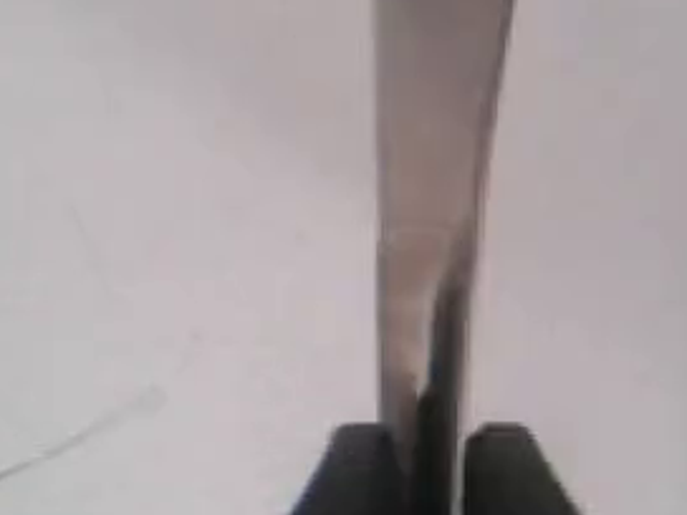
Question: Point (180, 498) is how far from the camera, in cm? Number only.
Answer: 18.5

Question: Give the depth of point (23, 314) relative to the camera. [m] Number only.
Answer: 0.187

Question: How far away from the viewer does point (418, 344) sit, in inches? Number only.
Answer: 6.7

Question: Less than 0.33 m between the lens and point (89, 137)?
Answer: Yes.

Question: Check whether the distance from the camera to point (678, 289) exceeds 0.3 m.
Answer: No.

